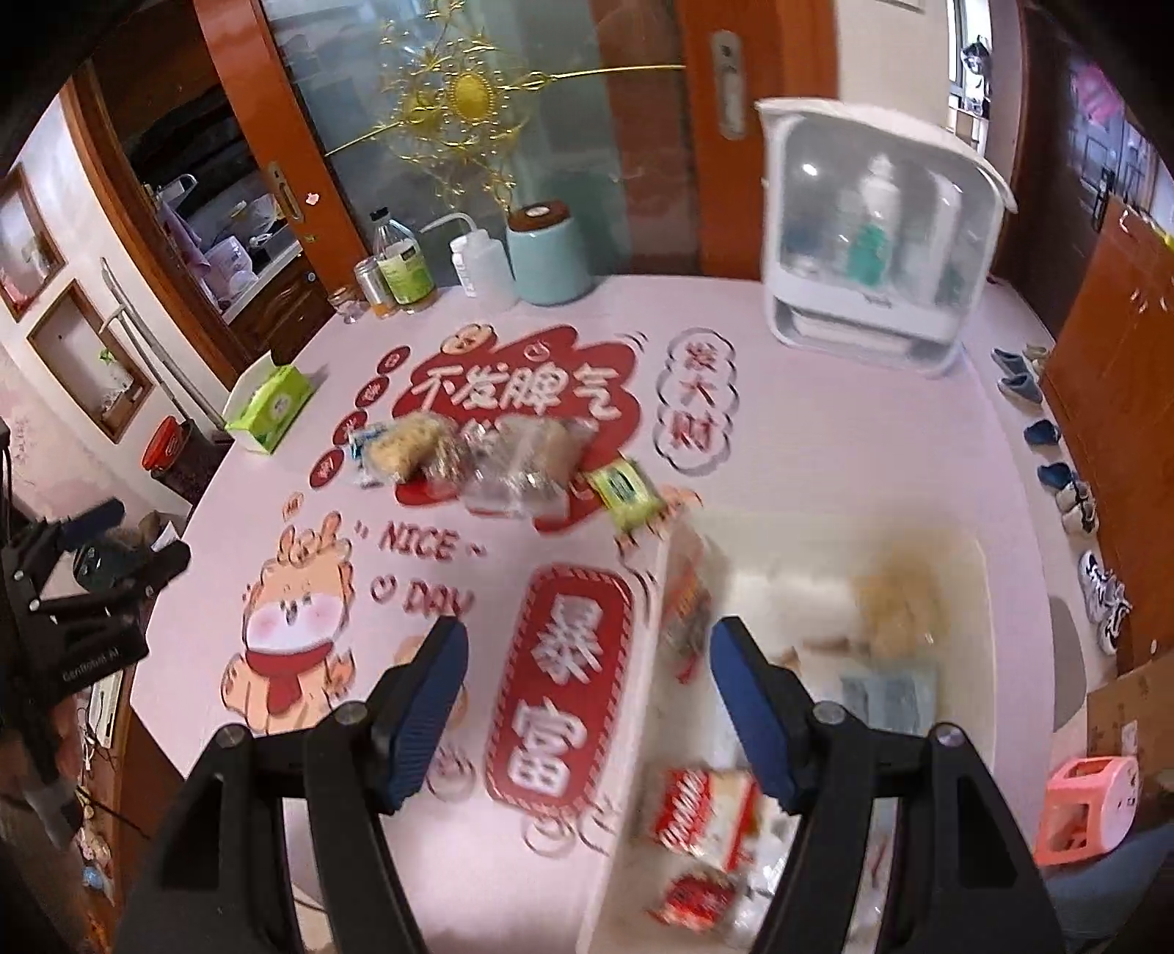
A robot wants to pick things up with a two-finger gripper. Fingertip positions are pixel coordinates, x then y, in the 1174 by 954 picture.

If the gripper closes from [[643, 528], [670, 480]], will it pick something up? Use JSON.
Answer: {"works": false, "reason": "slips"}

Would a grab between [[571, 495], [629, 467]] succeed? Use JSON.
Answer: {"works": false, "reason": "blocked"}

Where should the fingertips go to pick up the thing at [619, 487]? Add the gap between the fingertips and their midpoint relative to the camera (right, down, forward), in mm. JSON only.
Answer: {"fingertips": [[595, 511], [653, 481]], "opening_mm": 59, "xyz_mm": [32, -8, 396]}

